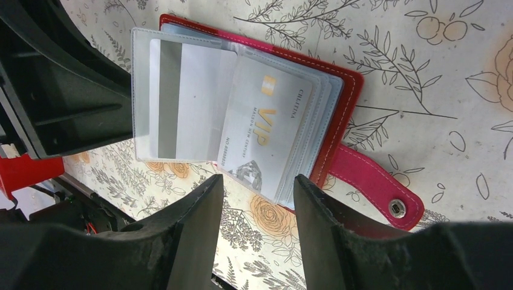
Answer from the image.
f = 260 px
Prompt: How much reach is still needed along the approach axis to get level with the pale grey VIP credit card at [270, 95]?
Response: Approximately 4.6 centimeters.

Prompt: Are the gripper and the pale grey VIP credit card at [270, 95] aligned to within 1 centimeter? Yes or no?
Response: No

